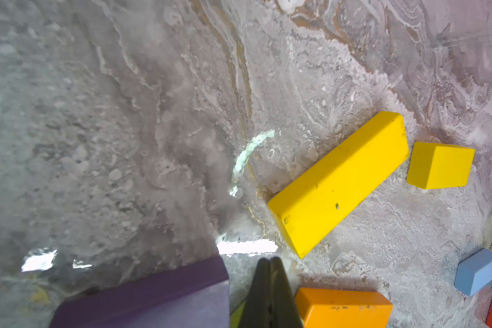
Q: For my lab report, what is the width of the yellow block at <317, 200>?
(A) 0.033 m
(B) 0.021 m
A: (A)
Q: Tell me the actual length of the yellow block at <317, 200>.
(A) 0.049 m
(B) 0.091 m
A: (B)
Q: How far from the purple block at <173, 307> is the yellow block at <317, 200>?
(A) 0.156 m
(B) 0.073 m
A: (B)
